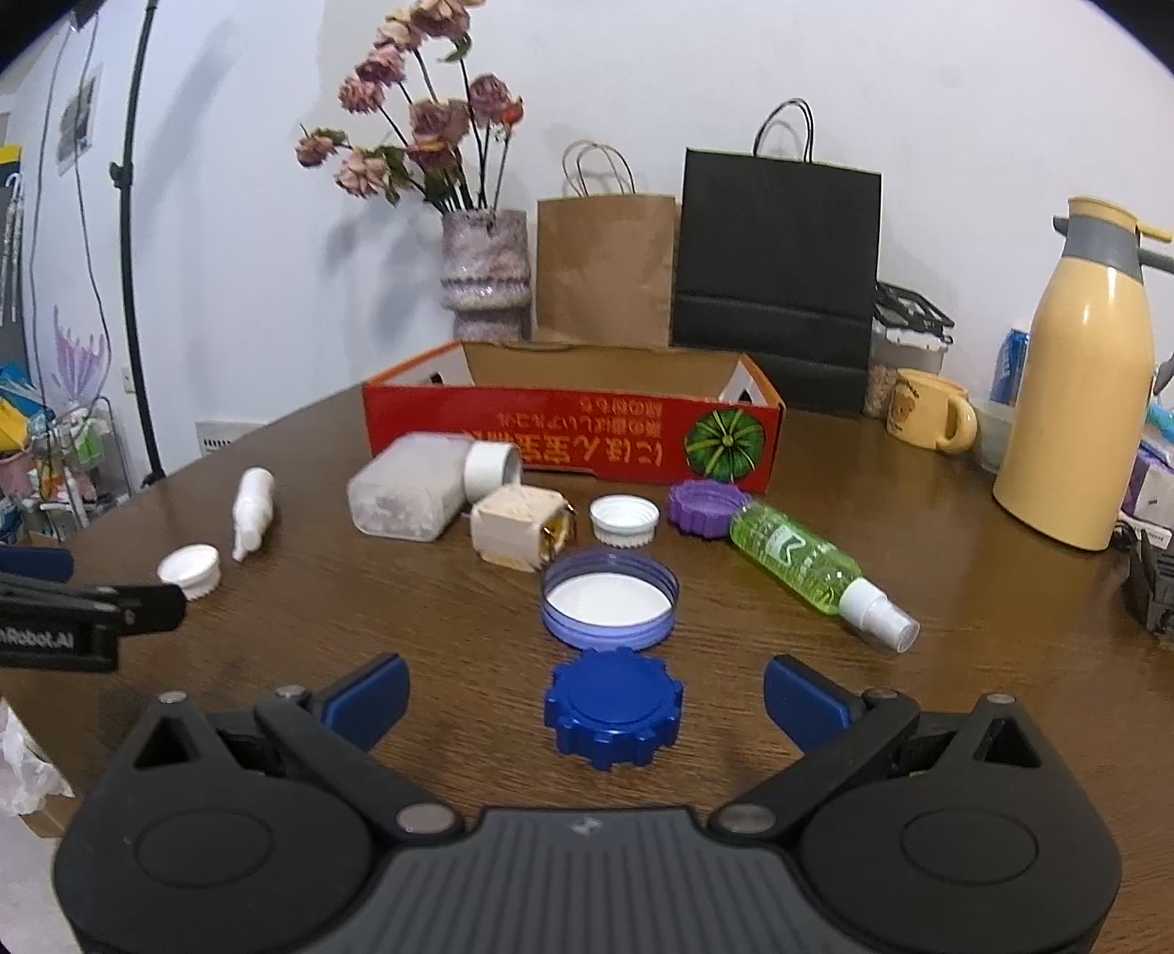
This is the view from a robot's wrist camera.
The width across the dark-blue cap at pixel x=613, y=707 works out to 5.2 centimeters.
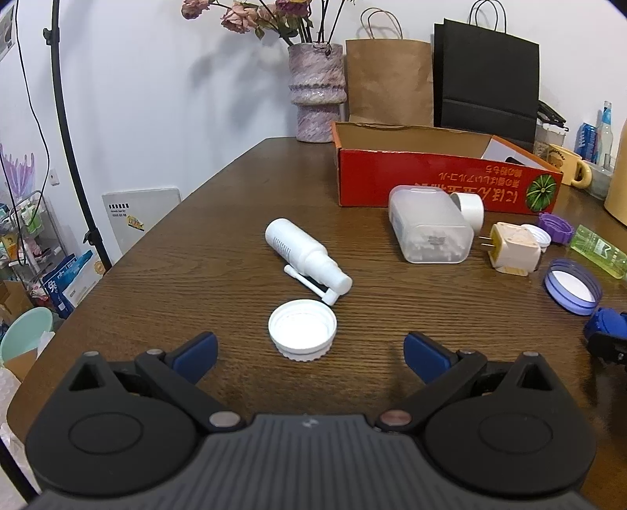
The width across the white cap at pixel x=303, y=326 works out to 4.0 centimeters.
